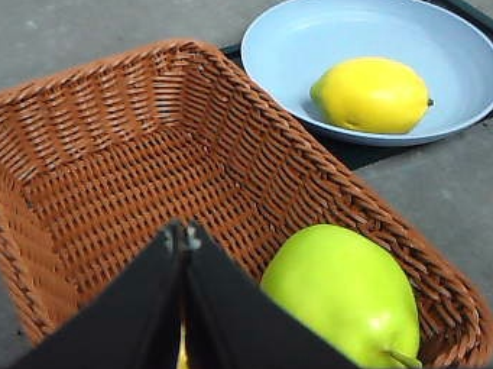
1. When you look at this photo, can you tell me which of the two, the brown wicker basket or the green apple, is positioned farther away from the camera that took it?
the brown wicker basket
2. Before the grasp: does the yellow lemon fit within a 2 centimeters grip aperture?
no
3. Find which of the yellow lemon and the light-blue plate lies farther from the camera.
the light-blue plate
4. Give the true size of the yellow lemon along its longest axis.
about 8.0 centimeters
